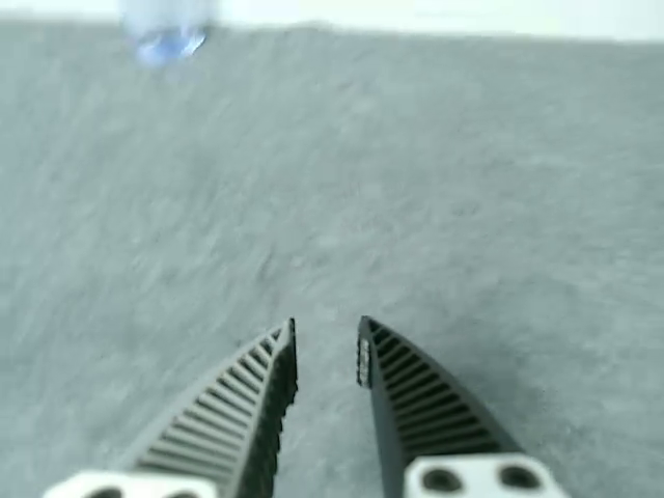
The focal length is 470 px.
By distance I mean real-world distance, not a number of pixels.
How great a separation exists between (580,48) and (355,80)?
0.646 feet

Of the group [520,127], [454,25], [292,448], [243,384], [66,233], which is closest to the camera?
[243,384]

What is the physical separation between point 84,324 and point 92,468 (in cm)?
8.1

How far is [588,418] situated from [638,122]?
238 millimetres

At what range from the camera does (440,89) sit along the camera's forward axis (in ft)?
1.225

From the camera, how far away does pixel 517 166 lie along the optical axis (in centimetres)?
33.3

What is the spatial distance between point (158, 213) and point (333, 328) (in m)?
0.144

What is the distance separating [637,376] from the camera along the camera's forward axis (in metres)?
0.253

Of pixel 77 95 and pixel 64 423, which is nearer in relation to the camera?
pixel 64 423

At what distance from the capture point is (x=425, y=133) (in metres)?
0.349

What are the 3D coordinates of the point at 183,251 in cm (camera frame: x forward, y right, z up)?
(30.0, -9.3, -0.1)

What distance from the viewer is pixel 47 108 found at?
0.369 meters

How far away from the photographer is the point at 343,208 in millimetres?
315

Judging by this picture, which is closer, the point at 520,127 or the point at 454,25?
the point at 520,127

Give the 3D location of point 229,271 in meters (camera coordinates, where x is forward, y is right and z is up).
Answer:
(0.292, -0.062, -0.013)

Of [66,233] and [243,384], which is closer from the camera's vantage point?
[243,384]

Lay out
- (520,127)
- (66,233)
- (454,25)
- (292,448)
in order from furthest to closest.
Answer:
(454,25) → (520,127) → (66,233) → (292,448)

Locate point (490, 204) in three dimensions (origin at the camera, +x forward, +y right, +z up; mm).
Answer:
(316, 108, 30)

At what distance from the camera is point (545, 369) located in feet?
0.842

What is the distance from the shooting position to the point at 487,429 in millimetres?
86

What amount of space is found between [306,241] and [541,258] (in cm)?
14.7

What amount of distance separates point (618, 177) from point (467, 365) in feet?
0.602

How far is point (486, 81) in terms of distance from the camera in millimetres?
379
